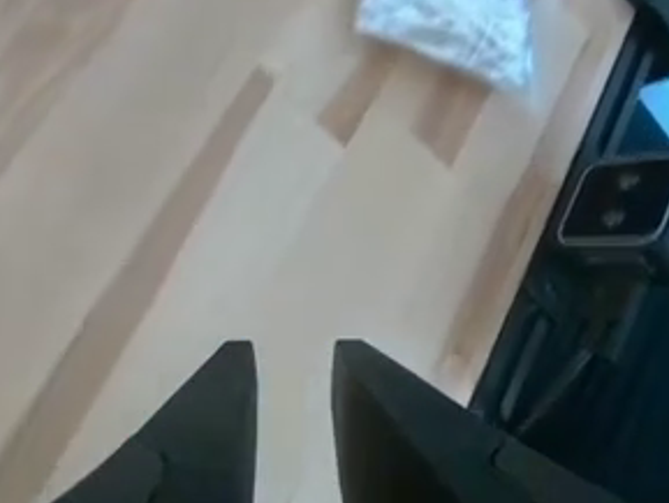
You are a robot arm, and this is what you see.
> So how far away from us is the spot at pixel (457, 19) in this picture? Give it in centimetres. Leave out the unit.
28.4
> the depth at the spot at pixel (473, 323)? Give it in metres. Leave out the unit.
0.303
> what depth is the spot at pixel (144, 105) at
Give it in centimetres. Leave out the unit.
22.7
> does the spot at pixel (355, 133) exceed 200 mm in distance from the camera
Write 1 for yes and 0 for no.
1
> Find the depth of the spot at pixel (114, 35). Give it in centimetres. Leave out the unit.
22.3
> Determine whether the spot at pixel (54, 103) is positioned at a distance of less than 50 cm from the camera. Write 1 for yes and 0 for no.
1
